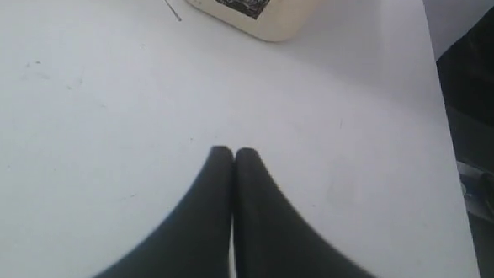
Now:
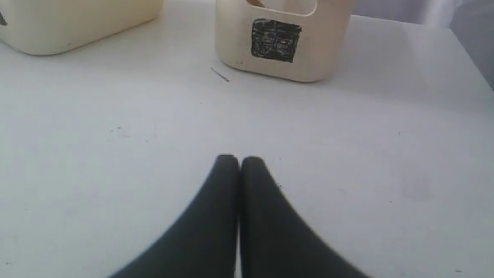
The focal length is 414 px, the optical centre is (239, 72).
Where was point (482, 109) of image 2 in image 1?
[425, 109]
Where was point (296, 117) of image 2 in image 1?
[245, 85]
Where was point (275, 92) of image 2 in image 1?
[229, 46]
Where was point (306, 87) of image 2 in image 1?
[264, 46]
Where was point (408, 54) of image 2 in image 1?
[375, 25]
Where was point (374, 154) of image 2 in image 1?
[313, 146]
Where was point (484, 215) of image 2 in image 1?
[395, 233]
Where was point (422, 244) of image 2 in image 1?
hidden
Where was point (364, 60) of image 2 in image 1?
[331, 23]
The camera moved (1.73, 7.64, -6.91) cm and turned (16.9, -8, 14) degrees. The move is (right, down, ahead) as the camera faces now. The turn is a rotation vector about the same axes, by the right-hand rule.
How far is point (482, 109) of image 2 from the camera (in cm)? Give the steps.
In image 1: (425, 109)
Lens distortion: small
Corrected for the turn = (425, 109) rotated by (-16.9, 8, -14) degrees = (533, 184)
Disparity in y = 184 - 109 = 75 px
Pixels from centre = 184 - 72 = 112 px
Depth = (focal length * move down - pixels from centre * move ahead) / disparity = (414 * 7.64 - 112 * (-6.91)) / 75 = (3162.96 - (-773.92)) / 75 = 3936.88 / 75 = 52.5 cm
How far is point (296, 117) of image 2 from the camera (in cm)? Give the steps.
In image 1: (245, 85)
Lens distortion: small
Corrected for the turn = (245, 85) rotated by (-16.9, 8, -14) degrees = (324, 203)
Disparity in y = 203 - 117 = 86 px
Pixels from centre = 203 - 72 = 131 px
Depth = (focal length * move down - pixels from centre * move ahead) / disparity = (414 * 7.64 - 131 * (-6.91)) / 86 = (3162.96 - (-905.21)) / 86 = 4068.17 / 86 = 47.3 cm
